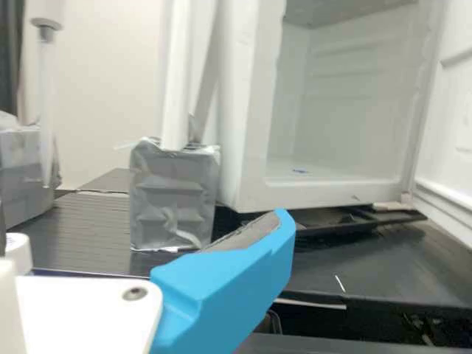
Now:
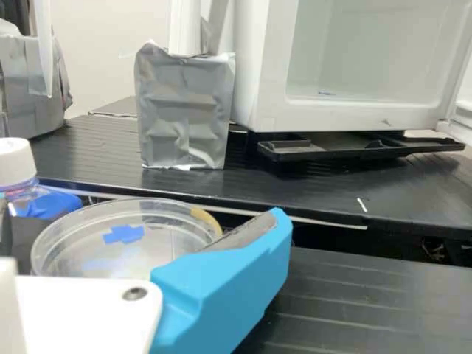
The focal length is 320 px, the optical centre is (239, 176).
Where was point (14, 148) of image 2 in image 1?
[15, 245]
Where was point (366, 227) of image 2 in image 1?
[345, 306]
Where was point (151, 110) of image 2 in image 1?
[142, 197]
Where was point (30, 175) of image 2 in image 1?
[27, 268]
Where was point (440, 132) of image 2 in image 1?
[405, 204]
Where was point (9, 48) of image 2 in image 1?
[10, 141]
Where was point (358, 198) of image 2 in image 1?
[335, 275]
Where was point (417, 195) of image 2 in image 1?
[389, 270]
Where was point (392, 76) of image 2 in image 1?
[357, 153]
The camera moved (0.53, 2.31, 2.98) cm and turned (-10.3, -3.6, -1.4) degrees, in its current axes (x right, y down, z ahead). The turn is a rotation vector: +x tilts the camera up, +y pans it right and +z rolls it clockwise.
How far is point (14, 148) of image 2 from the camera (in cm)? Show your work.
Match in image 1: (15, 245)
Lens distortion: small
Corrected for the turn = (15, 245) rotated by (10.3, 3.6, 1.4) degrees = (47, 180)
Shift in x = 47 − 14 = 33 px
Pixels from centre = 47 − 239 = -192 px
Depth = (focal length × move right − pixels from centre × move ahead) ÷ shift = (320 × 0.53 − (-192) × 2.98) ÷ 33 = (169.6 − (-572.16)) ÷ 33 = 741.76 ÷ 33 = 22.5 cm
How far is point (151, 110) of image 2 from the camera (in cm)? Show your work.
Match in image 1: (142, 197)
Lens distortion: small
Corrected for the turn = (142, 197) rotated by (10.3, 3.6, 1.4) degrees = (163, 137)
Shift in y = 137 − 110 = 27 px
Pixels from centre = 137 − 176 = -39 px
Depth = (focal length × move down − pixels from centre × move ahead) ÷ shift = (320 × 2.31 − (-39) × 2.98) ÷ 27 = (739.2 − (-116.22)) ÷ 27 = 855.42 ÷ 27 = 31.7 cm
